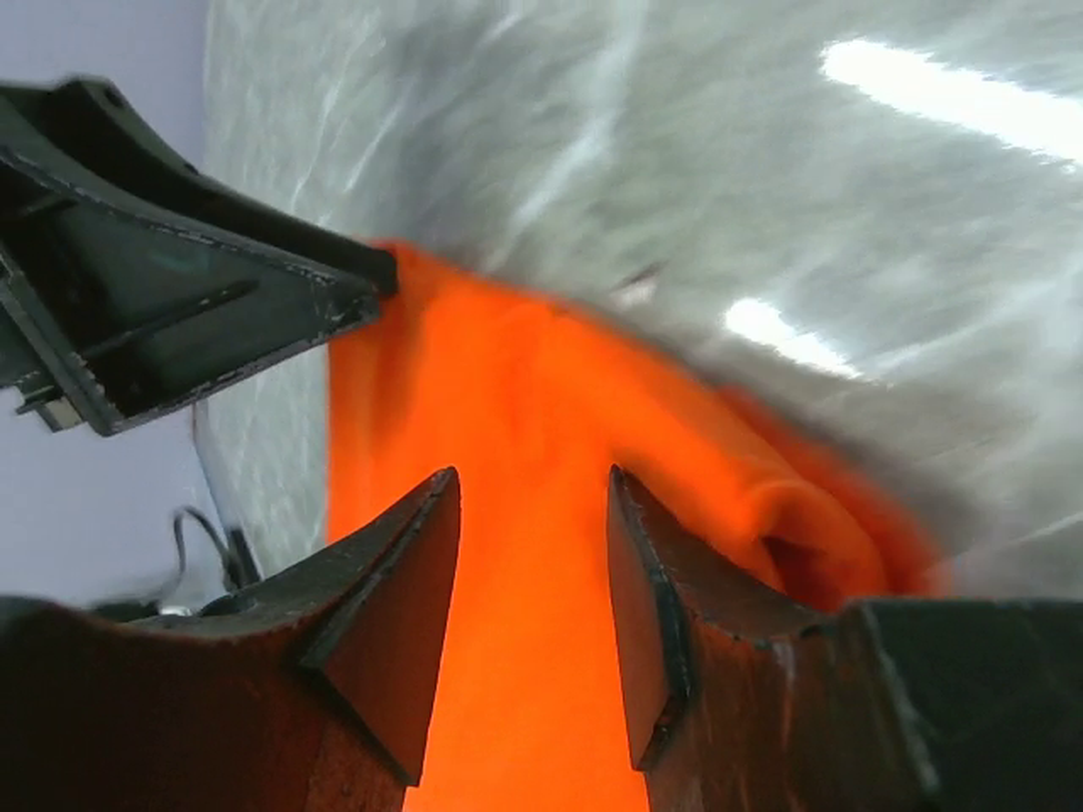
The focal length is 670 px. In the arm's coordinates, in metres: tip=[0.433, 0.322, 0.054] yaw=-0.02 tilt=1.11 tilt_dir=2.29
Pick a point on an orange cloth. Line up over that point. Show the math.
Orange cloth: at (483, 379)
Spot straight below the gripper: (651, 462)
Error right in the picture: about -0.054 m
Error up in the picture: about 0.018 m
Picture right, in the arm's axes = (cos(yaw), sin(yaw)) = (cos(-0.02), sin(-0.02)) = (1.000, -0.020)
Picture up, in the arm's axes = (-sin(yaw), cos(yaw)) = (0.020, 1.000)
Move = error right * picture right + error up * picture up = -0.054 * (1.000, -0.020) + 0.018 * (0.020, 1.000) = (-0.054, 0.019) m
Target = tip + move = (0.433, 0.322) + (-0.054, 0.019) = (0.379, 0.341) m
Length of the move = sqrt((-0.054)^2 + 0.019^2) = 0.057 m
Lined up already (within 0.02 m)? 0.057 >= 0.02, so no
